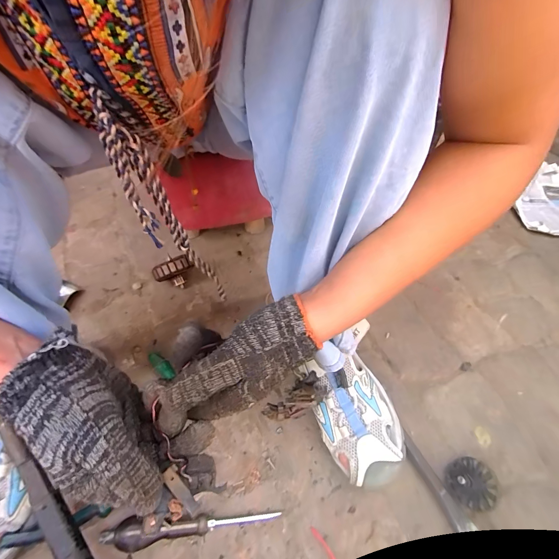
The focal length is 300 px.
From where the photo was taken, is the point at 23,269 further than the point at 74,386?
Yes

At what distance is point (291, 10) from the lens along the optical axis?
0.143 meters

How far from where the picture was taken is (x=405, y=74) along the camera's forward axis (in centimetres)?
15.5

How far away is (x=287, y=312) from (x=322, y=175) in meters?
0.096

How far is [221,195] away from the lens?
549 millimetres

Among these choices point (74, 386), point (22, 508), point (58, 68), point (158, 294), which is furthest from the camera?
point (158, 294)

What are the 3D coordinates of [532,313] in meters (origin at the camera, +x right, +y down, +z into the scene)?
(0.493, 0.066, 0.577)

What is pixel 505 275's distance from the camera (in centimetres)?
64.4

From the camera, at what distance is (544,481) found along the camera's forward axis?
1.255 feet

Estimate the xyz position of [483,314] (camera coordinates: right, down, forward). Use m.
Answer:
(0.392, 0.067, 0.572)

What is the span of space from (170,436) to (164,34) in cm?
25.4

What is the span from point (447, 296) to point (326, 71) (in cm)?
55.7

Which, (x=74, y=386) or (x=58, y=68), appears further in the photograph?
(x=74, y=386)

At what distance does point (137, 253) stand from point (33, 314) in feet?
1.383

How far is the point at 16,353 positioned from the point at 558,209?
110.8 cm

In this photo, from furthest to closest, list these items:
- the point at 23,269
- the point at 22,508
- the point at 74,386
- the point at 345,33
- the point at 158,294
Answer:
the point at 158,294
the point at 22,508
the point at 23,269
the point at 74,386
the point at 345,33

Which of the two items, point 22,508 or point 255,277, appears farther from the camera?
point 255,277

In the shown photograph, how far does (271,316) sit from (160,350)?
1.212 feet

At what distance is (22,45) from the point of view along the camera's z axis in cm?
16.3

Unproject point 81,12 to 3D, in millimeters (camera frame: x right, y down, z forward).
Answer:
(-85, -115, 128)

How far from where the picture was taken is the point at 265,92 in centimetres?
17.9

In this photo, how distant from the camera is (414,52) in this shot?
0.148 m

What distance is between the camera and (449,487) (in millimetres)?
383
